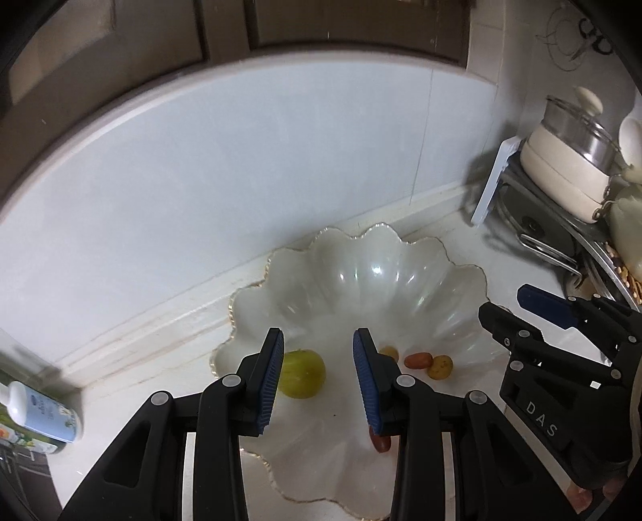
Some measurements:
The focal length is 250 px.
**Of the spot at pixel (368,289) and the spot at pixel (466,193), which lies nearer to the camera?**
the spot at pixel (368,289)

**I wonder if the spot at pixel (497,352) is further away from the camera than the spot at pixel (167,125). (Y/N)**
Y

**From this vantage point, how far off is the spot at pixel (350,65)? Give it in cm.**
15.2 cm

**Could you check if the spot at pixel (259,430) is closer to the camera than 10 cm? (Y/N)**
Y

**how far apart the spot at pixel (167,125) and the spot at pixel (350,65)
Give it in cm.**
15.2 cm

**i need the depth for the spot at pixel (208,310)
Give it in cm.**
25.9 cm

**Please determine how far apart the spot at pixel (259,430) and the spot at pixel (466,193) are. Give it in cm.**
46.5 cm

